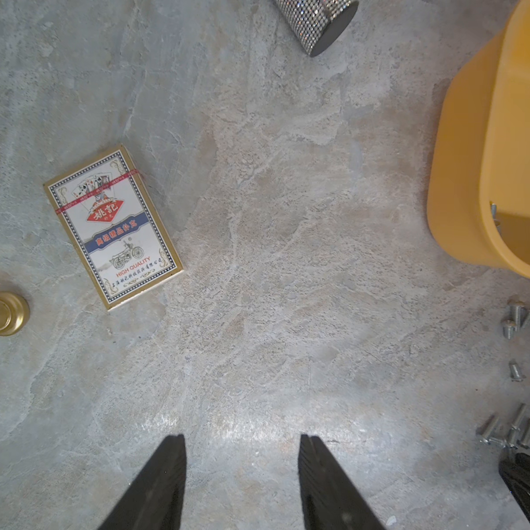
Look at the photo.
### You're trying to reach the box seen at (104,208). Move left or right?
left

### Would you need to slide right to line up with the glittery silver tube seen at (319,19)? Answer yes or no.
yes

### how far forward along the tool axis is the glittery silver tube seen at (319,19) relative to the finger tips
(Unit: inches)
6.5 in

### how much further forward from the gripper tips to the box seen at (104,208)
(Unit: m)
0.127 m

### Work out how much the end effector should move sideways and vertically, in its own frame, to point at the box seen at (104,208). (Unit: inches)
left by 3.6 in, up by 1.5 in

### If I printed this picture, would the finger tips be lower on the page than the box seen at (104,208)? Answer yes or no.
yes

